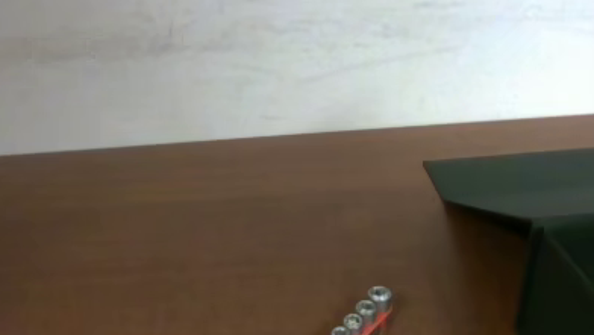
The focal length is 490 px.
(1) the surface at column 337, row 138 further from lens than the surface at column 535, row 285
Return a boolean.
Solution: True
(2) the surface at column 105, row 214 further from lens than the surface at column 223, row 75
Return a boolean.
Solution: False
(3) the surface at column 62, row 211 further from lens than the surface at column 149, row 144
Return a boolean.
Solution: False
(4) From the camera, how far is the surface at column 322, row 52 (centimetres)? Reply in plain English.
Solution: Looks like 58.9 cm.
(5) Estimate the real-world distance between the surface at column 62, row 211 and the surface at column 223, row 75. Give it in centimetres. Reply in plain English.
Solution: It comes to 23.9 cm.
